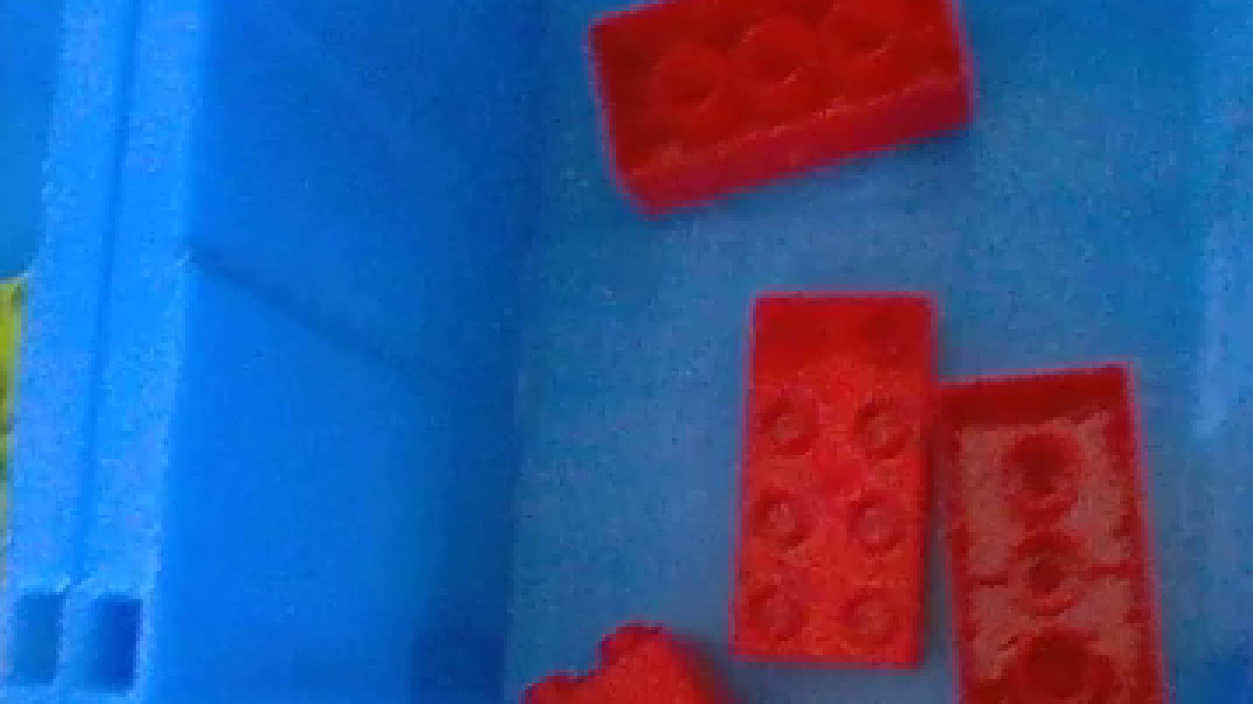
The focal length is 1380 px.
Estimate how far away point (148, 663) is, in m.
0.164
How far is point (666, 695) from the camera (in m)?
0.235
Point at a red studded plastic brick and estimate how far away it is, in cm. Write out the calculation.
Position in the image: (810, 61)
Endpoints: (604, 118), (957, 17)
Size in the image = √((957 − 604)² + (118 − 17)²) = 367 px
True size ≈ 6.6 cm
Depth = focal length × true size ÷ size in the image = 1380 × 6.6 ÷ 367 = 24.8 cm
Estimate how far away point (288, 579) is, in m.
0.193
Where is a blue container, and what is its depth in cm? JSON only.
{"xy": [383, 401], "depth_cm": 21.9}
